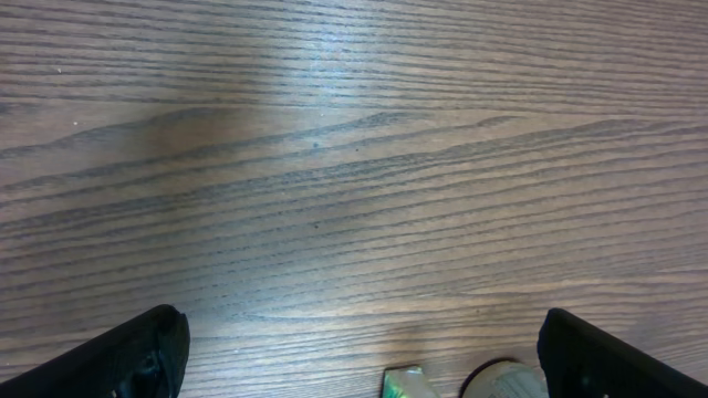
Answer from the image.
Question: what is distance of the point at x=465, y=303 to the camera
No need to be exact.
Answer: 25 cm

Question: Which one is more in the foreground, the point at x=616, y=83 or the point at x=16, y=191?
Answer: the point at x=16, y=191

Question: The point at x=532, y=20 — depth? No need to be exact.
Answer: 21 cm

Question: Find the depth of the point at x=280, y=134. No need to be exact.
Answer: 19 cm

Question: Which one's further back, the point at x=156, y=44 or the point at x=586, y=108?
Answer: the point at x=586, y=108

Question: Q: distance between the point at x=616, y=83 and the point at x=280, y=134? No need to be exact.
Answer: 22 cm

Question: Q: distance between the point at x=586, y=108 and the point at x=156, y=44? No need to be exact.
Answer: 25 cm

